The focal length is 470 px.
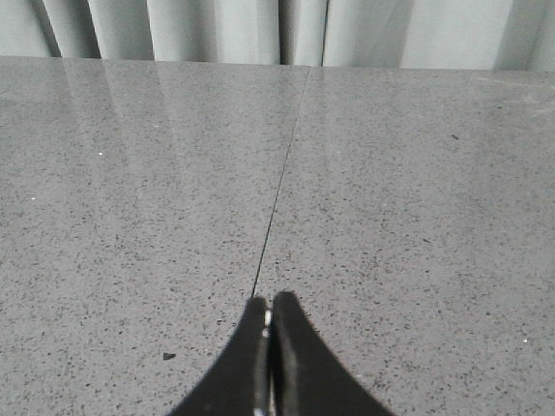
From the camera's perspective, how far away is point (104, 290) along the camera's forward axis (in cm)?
33.6

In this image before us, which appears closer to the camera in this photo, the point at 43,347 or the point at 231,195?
the point at 43,347

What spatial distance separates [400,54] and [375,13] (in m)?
0.070

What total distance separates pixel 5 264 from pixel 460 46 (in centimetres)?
59.3

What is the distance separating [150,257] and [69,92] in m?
0.360

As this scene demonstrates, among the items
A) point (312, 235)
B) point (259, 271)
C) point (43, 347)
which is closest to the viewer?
point (43, 347)

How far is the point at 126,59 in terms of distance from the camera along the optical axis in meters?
0.729

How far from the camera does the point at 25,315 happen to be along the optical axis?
0.320 m

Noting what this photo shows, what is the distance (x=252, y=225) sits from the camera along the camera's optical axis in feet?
1.285

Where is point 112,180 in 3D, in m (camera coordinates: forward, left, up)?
(0.449, 0.156, 0.026)

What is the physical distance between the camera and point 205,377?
0.078 metres

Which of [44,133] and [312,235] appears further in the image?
[44,133]

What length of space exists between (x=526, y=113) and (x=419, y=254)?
0.286 meters

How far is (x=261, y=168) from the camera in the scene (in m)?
0.460

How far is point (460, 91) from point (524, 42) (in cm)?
13.7

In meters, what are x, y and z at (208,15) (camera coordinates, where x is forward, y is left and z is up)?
(0.670, 0.098, 0.271)

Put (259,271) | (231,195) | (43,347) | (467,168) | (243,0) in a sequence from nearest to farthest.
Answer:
(43,347) → (259,271) → (231,195) → (467,168) → (243,0)

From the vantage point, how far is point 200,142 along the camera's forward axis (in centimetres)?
50.4

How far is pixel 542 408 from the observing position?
0.864ft

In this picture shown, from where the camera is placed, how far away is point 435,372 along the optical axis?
0.281m

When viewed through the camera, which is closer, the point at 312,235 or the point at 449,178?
the point at 312,235

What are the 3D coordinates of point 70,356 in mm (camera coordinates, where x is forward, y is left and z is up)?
(294, 127, -91)

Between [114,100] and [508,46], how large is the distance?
51.6 centimetres
